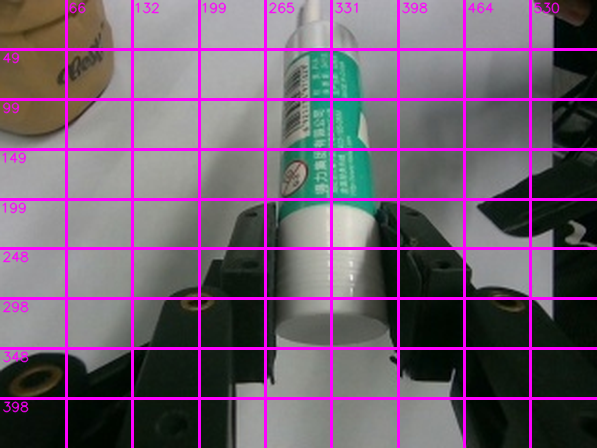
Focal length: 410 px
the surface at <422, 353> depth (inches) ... 2.9
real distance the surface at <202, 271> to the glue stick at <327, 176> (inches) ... 4.9
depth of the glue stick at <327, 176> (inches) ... 3.4
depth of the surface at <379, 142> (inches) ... 10.2
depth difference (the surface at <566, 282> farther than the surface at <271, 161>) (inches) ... 2.3
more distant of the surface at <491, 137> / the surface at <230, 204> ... surface at <491, 137>
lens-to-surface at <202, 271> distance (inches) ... 7.6
